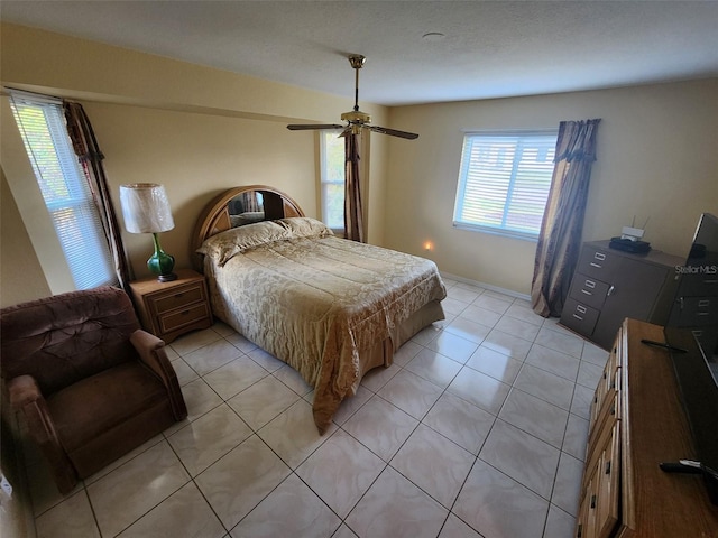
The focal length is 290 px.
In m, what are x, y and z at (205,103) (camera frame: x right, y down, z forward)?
(-1.27, -1.37, 2.36)

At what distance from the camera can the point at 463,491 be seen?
5.05ft

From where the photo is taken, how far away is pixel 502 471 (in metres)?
1.64

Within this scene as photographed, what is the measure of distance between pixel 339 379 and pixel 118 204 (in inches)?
93.8

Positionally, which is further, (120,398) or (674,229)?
(674,229)

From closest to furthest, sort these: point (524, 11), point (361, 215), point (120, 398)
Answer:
point (524, 11), point (120, 398), point (361, 215)

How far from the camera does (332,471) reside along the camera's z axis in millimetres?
1625

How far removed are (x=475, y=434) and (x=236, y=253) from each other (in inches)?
99.3

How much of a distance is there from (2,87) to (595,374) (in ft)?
15.0

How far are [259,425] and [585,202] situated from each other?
141 inches

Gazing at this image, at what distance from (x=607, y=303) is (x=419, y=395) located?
2020 millimetres

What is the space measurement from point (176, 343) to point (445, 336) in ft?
8.49

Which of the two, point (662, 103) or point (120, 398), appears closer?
point (120, 398)

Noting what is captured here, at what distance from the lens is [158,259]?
8.31ft

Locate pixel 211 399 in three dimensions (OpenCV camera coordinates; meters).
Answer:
(-1.07, 0.95, 2.07)

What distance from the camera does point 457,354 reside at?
8.61 feet

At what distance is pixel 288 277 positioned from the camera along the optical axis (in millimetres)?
2369

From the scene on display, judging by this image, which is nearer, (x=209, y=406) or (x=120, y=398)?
(x=120, y=398)

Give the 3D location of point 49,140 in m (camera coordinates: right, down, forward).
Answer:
(-2.18, -0.90, 2.01)

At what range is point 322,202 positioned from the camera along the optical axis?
4.06 m

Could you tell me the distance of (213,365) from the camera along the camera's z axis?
7.87 ft

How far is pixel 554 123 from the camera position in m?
3.01

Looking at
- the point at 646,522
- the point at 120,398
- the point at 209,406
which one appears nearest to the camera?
the point at 646,522
